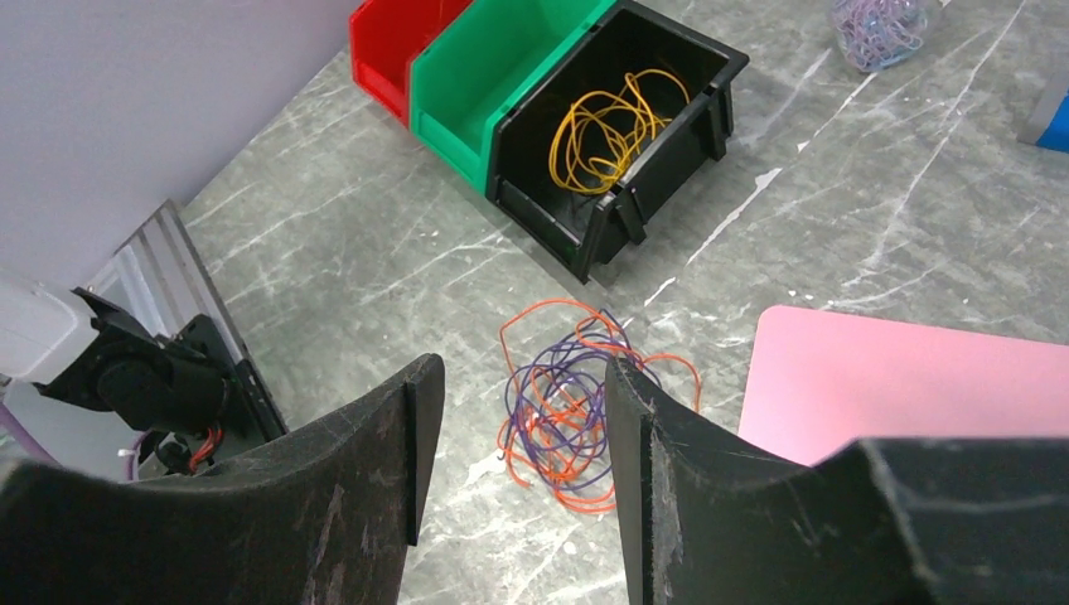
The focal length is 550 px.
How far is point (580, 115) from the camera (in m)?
0.44
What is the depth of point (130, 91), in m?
0.56
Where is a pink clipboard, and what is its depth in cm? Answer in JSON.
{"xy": [855, 377], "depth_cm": 33.6}
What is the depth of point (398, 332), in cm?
47.3
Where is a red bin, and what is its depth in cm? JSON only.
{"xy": [395, 25], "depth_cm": 55.1}
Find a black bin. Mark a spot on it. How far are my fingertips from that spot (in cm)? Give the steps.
Where the fingertips would meet: at (523, 368), depth ≈ 14.9 cm
Black bin: at (639, 37), depth ≈ 41.7 cm
Forward = object depth - fingertip depth = 41.7 - 14.9 = 26.8 cm
Right of the fingertips ≈ 7.9 cm
Down from the fingertips ≈ -22.0 cm
Total distance = √(forward² + right² + down²) = √(26.8² + 7.9² + (-22.0)²) = 35.6 cm
